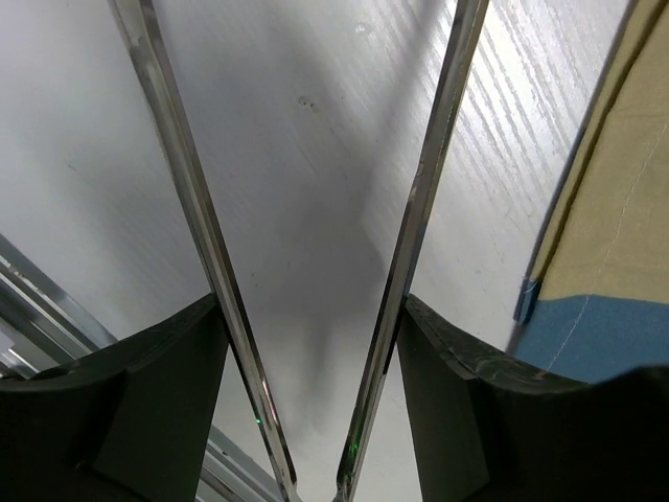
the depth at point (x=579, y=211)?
5.8 in, roughly.
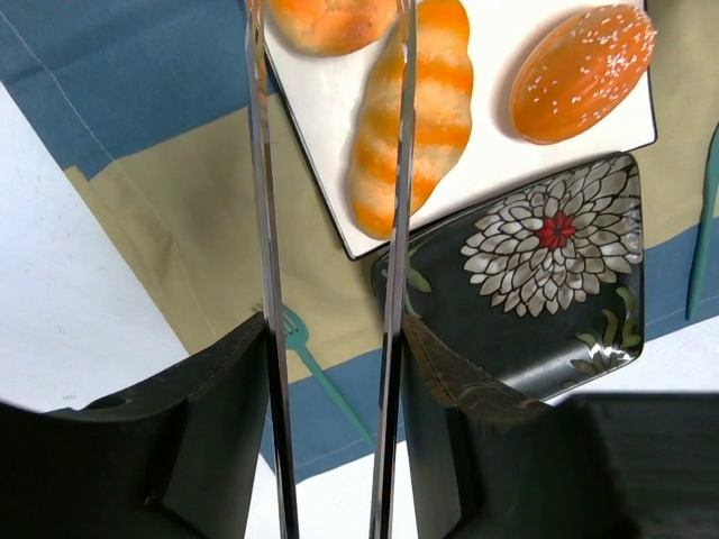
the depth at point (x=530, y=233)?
12.2 in, roughly.
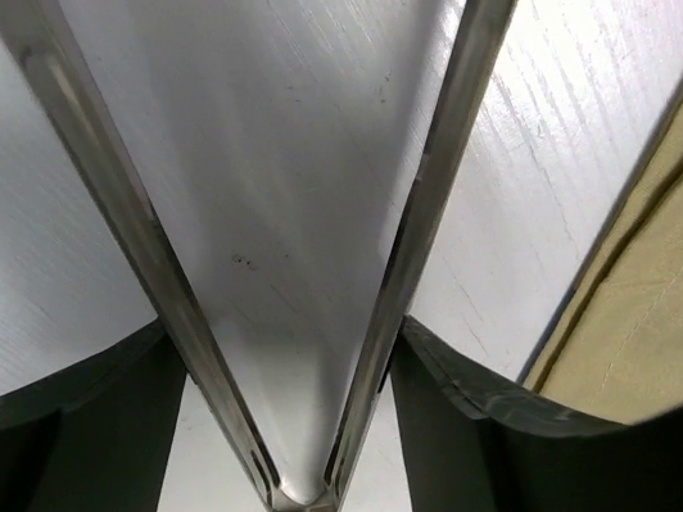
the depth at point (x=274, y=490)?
7.5 in, roughly.
